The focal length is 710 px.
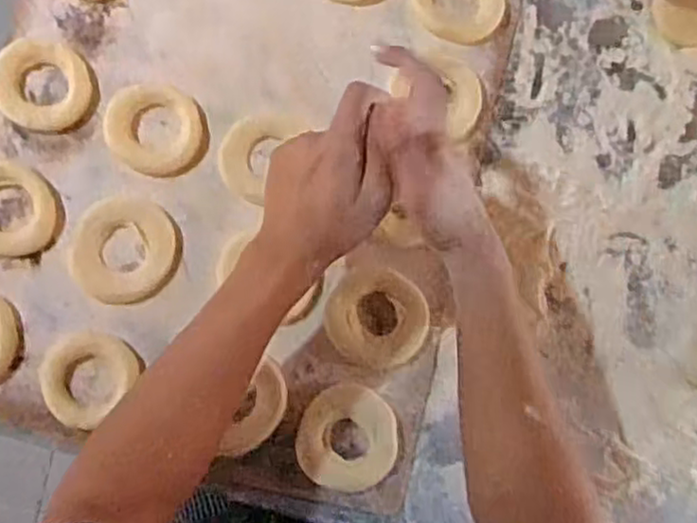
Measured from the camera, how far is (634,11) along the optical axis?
0.685 metres

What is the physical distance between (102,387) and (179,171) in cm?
19.2

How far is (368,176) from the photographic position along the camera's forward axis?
46.9cm

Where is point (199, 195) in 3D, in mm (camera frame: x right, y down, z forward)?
(-128, -56, 605)

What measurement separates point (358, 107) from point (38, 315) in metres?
0.321

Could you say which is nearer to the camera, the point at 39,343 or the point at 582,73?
the point at 39,343

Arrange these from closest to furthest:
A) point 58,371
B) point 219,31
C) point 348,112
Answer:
point 348,112
point 58,371
point 219,31

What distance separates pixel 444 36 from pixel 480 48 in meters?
0.035

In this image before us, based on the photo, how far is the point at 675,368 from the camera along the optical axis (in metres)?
0.655

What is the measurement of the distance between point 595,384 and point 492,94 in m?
0.277

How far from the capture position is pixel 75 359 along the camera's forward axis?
0.578m

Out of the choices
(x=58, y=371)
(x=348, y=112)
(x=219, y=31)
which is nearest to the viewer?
(x=348, y=112)

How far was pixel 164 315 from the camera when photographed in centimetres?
59.6

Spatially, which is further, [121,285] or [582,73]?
[582,73]

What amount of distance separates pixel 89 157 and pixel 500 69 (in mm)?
376

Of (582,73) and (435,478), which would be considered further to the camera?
(582,73)

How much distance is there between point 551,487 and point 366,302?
0.210m

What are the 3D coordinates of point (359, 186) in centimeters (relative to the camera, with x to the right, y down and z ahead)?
(0.7, -5.0, 46.8)

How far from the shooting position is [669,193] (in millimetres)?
669

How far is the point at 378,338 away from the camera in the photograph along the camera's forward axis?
60.9 cm

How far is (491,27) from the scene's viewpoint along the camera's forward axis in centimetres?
65.6

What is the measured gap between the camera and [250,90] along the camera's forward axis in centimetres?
63.0

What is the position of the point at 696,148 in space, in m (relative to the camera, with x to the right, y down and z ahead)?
(0.326, -0.106, 0.679)
